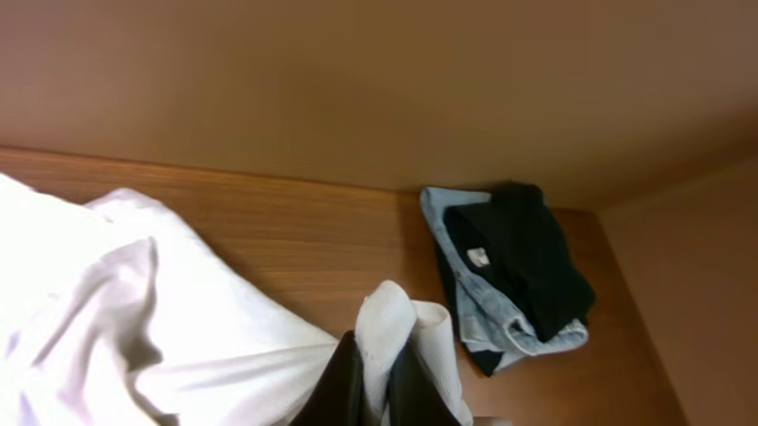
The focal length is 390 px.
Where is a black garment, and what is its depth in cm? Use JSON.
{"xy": [509, 225], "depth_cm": 59.2}
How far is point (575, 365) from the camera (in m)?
0.656
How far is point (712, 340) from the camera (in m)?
0.697
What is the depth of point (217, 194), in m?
0.493
